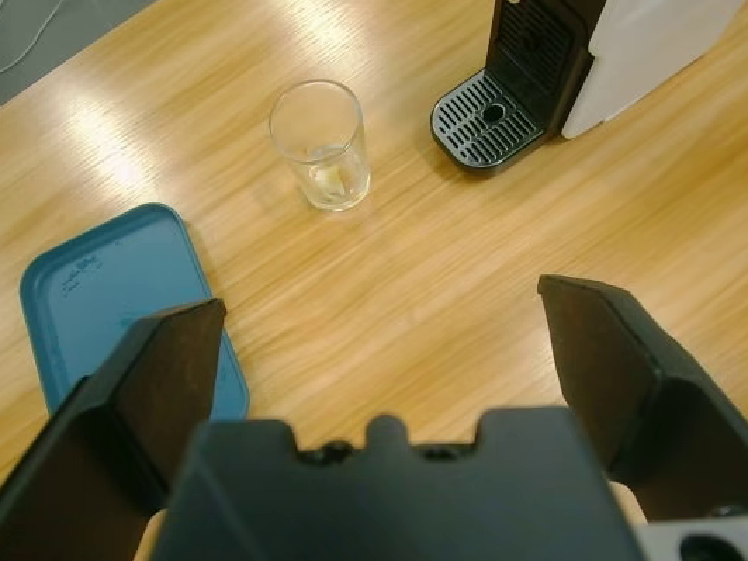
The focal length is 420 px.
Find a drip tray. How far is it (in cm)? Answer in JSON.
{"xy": [478, 123], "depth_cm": 36.6}
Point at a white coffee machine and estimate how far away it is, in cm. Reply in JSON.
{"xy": [588, 38], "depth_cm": 26.5}
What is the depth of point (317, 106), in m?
0.34
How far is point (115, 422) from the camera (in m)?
0.07
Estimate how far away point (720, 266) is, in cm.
34.4
